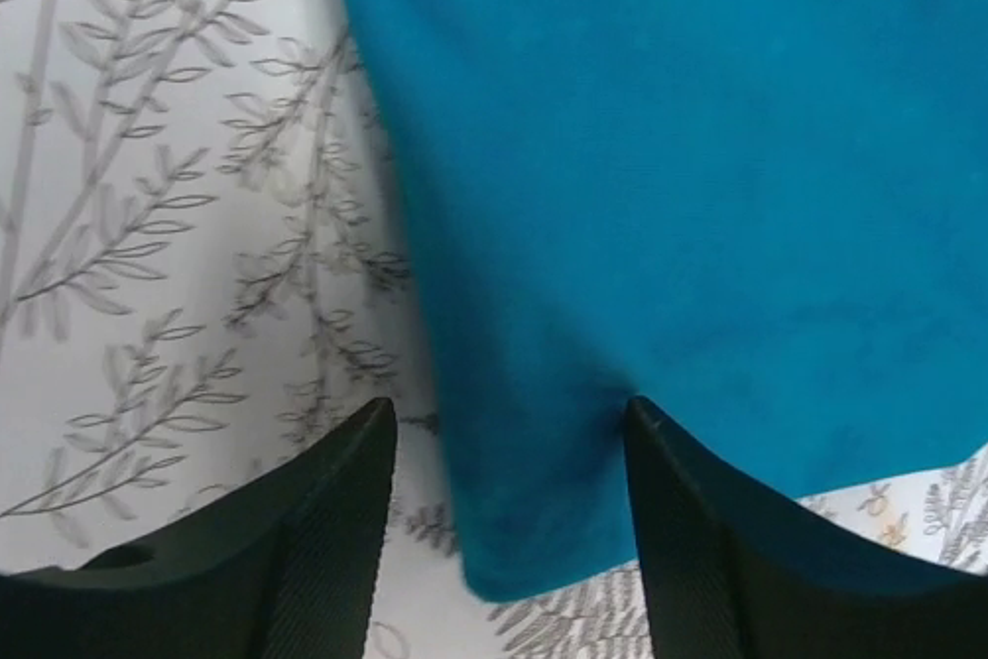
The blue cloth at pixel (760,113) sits 82 millimeters from the gripper's fingertips.
